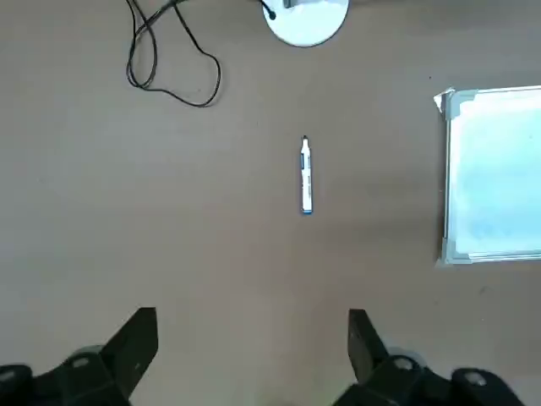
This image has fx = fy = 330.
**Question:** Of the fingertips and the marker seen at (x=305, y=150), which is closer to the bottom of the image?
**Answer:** The fingertips are closer to the bottom edge than the marker seen at (x=305, y=150).

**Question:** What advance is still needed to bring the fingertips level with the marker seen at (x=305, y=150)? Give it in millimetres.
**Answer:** Along the gripper's pointing direction, the marker seen at (x=305, y=150) lies ahead of the fingertips by 427 mm.

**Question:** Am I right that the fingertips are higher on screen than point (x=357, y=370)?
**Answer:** Yes.

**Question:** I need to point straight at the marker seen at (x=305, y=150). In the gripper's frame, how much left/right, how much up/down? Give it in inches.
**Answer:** The in-plane displacement from the gripper axis to the marker seen at (x=305, y=150) amounts to 2.3 in right and 3.8 in up.

